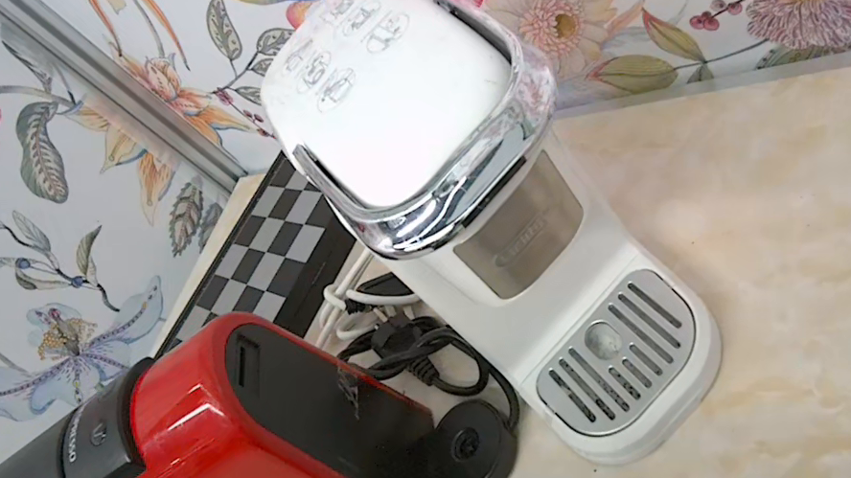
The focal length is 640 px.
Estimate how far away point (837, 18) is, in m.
0.447
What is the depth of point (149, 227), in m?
0.810
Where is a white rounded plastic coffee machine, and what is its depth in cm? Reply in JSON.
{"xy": [405, 98], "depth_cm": 24.4}
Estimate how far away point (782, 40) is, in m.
0.473
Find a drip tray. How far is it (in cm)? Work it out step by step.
Location: (622, 353)
Edges: (563, 421), (678, 293)
Size in pixels = √((678 - 563)² + (421 - 293)²) = 172 px
Physical size ≈ 10.2 cm
Distance from the camera = focal length × physical size / size in pixels = 640 × 10.2 / 172 = 38.0 cm
